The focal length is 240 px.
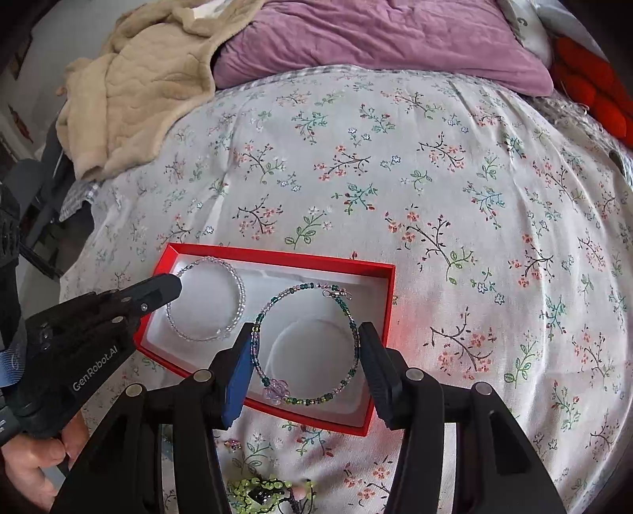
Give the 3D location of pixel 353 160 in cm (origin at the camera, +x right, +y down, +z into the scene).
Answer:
(4.8, -11.7, 24.5)

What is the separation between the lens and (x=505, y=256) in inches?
6.27

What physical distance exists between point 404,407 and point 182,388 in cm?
7.3

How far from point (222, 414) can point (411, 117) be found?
323 mm

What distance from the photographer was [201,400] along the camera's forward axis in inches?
2.46

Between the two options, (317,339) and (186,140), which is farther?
(186,140)

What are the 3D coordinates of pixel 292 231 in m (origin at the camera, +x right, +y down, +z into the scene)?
(-0.016, -0.033, 0.226)

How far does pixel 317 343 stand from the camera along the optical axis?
14.2 cm

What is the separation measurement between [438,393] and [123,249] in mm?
403

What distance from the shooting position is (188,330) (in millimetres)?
161

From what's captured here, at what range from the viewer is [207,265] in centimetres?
18.1

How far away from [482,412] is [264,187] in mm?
272

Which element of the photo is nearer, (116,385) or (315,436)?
(315,436)

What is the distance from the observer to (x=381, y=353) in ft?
0.293

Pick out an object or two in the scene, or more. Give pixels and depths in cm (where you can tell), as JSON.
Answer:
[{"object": "beige blanket", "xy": [150, 91], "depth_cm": 39.3}, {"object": "purple pillow", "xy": [376, 40]}, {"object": "red box", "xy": [277, 257], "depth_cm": 15.8}, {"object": "clear beaded bracelet", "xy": [237, 291]}]

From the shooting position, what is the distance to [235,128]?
0.979 feet

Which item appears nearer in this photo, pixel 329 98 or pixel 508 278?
pixel 508 278

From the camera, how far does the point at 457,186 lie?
0.198 meters
